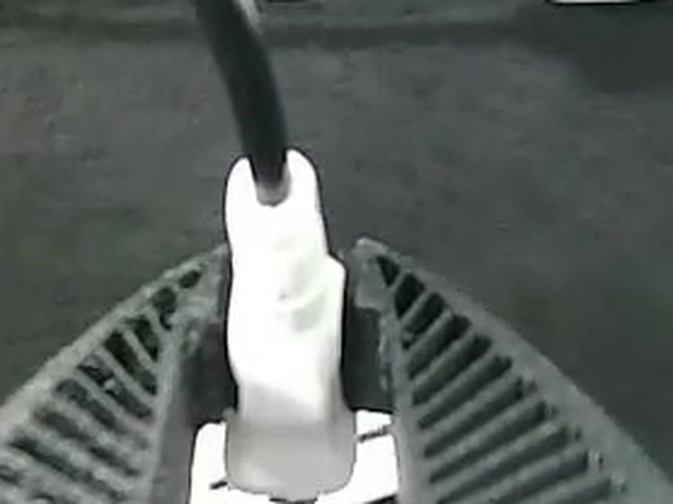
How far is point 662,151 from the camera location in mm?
194

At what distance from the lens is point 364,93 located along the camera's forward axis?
0.21 m

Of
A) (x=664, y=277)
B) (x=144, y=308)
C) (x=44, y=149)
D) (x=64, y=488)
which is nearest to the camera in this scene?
(x=64, y=488)

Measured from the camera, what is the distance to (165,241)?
0.678 ft

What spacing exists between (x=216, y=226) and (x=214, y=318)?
85mm

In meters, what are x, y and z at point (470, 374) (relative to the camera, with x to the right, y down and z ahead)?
(0.013, 0.012, 0.108)

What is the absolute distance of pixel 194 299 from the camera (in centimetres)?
12.3

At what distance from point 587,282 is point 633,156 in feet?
0.08

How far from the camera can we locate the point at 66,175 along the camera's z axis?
8.49 inches

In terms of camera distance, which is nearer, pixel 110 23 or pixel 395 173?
pixel 395 173

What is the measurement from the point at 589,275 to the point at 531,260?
10 mm

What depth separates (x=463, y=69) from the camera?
0.21 meters

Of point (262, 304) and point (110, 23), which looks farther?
point (110, 23)

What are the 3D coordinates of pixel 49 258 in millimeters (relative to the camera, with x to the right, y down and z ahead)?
(-54, 1, 210)

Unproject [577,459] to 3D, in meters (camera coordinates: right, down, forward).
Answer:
(0.021, 0.018, 0.096)

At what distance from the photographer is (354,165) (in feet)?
0.67

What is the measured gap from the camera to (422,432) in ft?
0.34

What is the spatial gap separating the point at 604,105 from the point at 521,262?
0.111ft

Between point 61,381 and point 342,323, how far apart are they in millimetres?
34

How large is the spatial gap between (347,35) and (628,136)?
0.06 meters

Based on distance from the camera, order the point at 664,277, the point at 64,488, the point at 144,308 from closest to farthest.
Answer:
the point at 64,488 → the point at 144,308 → the point at 664,277

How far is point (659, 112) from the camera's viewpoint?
0.646 feet

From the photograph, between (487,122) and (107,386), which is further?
(487,122)
